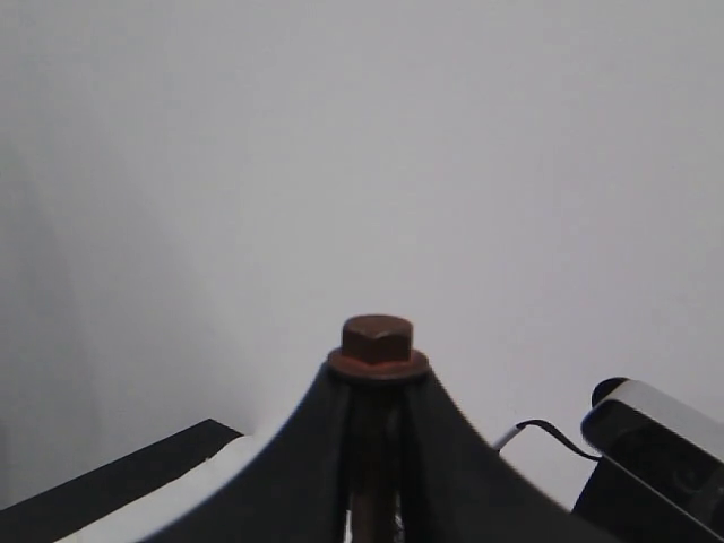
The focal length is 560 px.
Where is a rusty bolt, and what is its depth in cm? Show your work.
Pixel: (376, 341)
Edges: (341, 339), (412, 339)
Span in the image = 412 − 341 = 71 px
True span ≈ 1.4 cm
Distance from the camera = focal length × true span ÷ span in the image = 560 × 1.4 ÷ 71 = 11.0 cm
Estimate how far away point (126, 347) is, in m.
0.903
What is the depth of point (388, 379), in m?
0.101
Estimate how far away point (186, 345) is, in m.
0.845
